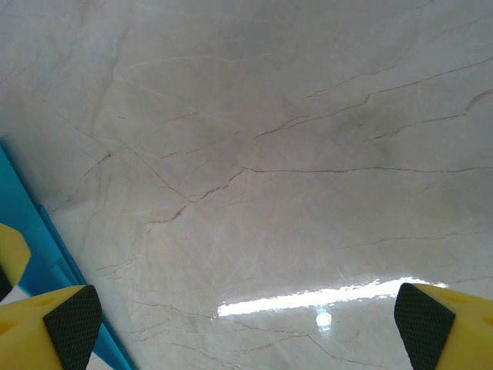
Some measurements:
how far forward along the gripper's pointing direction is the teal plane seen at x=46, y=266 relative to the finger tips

~3.2 in

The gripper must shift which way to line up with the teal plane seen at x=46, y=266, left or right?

left

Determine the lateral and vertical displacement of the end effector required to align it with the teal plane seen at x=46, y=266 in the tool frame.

5.0 in to the left, 2.3 in down

